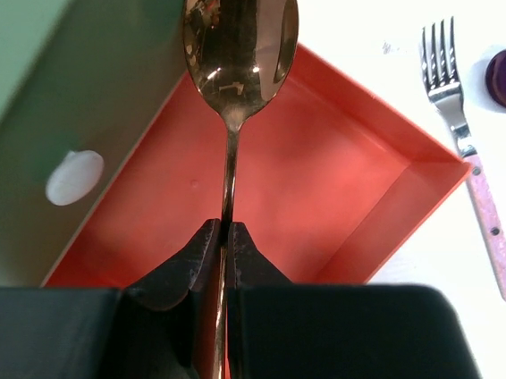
**Question:** Suppose the white knob gets flicked horizontally so it leaves the picture as soon as possible. Does it go left or right?
**Answer:** left

**Question:** To grab the white knob, should the gripper move toward the right or left side of the image?
**Answer:** left

